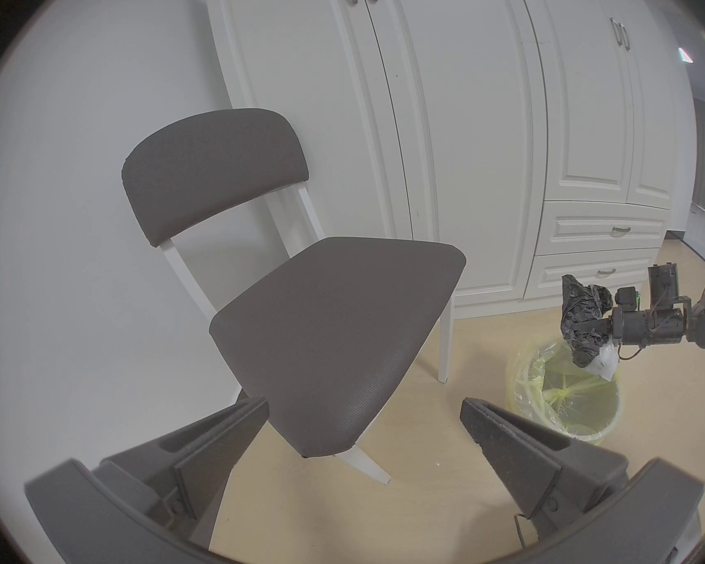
Which is the more distant of the surface at 440,471 and the surface at 471,388?
The surface at 471,388.

Give the 3D distance separating the surface at 440,471 and the surface at 212,233. Answer in cm.
94 centimeters.

What's the depth to the surface at 452,248 (cm)?
36 centimeters.

Find the distance between the surface at 378,476 and the camera. Answer in cm.
32 centimeters.

Guess how far the surface at 498,340 is from the lens. Answer in cm.
63 centimeters.

Distance from the surface at 452,248 to the surface at 498,340 (cm)?
50 centimeters.

How far from the camera would you say the surface at 501,242 is (cm)?
55 centimeters.

Need depth of the surface at 212,233 from the camera. Answer in cm.
62 centimeters.

